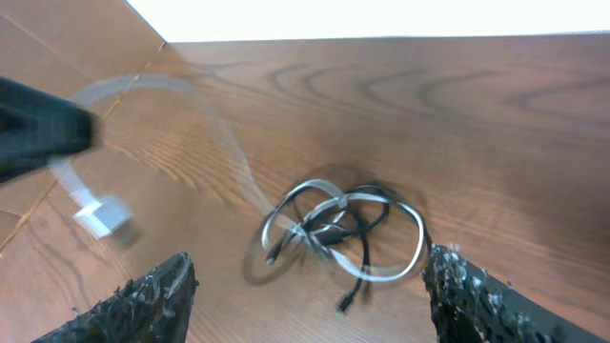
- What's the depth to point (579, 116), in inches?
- It's roughly 12.3 in from the lens.
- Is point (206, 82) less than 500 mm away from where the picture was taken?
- No
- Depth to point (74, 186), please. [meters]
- The depth is 0.742 m.
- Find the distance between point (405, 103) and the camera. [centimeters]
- 41.9 cm, roughly.
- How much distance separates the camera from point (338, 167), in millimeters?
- It's roughly 417 mm from the lens.
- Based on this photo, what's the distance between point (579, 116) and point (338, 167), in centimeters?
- ~26.1 cm
